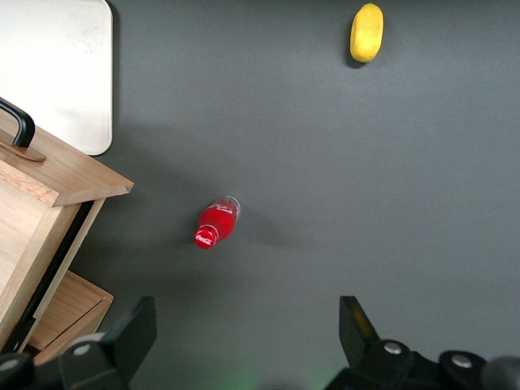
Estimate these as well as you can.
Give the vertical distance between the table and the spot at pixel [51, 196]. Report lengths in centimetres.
~32 centimeters
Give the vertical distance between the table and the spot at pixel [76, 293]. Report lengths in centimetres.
~4 centimeters
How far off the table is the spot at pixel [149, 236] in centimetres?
~0 centimeters
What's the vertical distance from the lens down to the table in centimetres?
~58 centimeters
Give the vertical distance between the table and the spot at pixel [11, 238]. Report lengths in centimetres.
~22 centimeters
